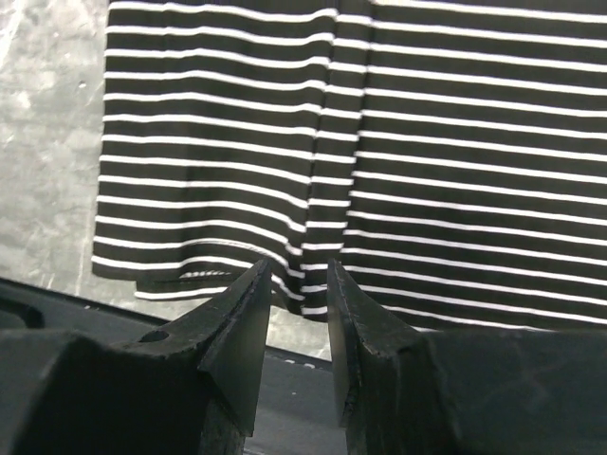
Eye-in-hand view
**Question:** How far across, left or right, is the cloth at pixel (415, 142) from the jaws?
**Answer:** 5cm right

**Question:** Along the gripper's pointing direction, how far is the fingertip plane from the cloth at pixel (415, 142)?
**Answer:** 6cm

